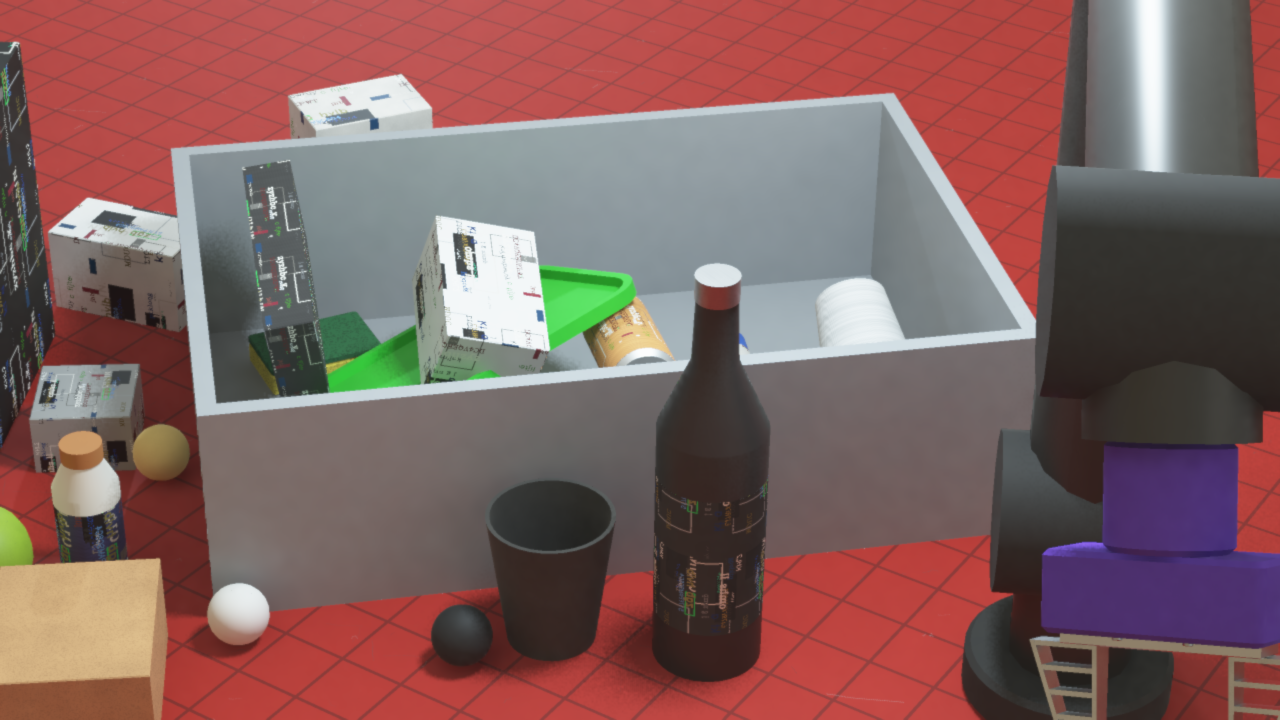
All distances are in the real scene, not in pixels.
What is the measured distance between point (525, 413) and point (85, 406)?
0.388 meters

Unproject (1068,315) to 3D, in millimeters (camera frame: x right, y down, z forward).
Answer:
(190, -20, 1172)

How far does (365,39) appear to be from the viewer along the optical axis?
2695mm

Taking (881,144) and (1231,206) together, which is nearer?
(1231,206)

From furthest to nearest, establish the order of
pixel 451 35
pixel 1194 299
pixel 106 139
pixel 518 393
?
pixel 451 35 → pixel 106 139 → pixel 518 393 → pixel 1194 299

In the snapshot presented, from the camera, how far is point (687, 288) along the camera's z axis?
7.424 feet

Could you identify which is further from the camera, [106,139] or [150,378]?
[106,139]

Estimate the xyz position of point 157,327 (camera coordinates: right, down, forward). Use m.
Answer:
(-0.403, -0.027, 2.207)

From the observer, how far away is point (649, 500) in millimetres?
1892

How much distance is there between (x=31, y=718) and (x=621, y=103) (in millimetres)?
1056

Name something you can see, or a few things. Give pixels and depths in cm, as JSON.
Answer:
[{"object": "cup", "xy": [550, 582], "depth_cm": 178.6}]

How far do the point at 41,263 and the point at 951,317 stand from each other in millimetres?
735

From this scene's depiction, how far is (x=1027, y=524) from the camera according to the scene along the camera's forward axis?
169.0cm

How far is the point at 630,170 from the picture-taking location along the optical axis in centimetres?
219.2

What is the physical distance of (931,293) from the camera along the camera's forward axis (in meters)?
2.112

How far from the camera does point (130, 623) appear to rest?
1756 millimetres

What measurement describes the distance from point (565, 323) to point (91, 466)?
365 millimetres

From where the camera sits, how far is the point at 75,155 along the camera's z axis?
247.1cm
